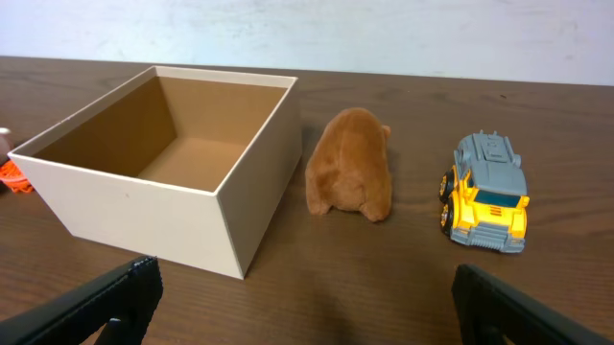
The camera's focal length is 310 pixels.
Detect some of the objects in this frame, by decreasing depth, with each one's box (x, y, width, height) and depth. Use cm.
1. white open box: [10, 66, 291, 212]; 38.7 cm
2. brown plush toy: [305, 108, 86, 113]; 27.8 cm
3. yellow gray toy truck: [439, 131, 91, 122]; 24.7 cm

